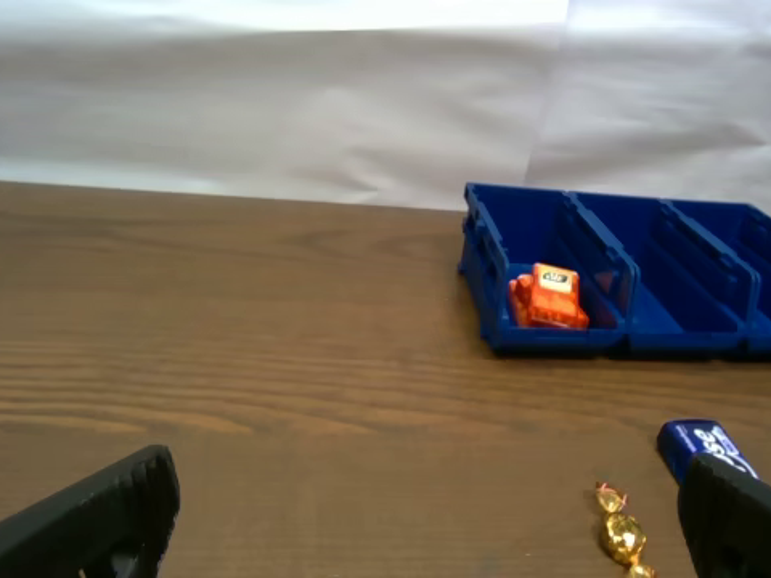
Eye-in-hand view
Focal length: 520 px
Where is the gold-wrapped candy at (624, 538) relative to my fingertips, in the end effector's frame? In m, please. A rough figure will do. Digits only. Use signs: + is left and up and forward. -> (-0.10, -0.16, 0.12)
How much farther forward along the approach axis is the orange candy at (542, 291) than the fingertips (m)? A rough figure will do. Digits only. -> 0.29
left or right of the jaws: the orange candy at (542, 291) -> right
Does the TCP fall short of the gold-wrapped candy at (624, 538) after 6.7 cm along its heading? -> Yes
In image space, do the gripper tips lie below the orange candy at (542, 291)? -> Yes
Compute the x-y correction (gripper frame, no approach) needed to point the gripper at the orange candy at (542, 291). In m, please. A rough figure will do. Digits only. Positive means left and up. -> (-0.08, -0.10)
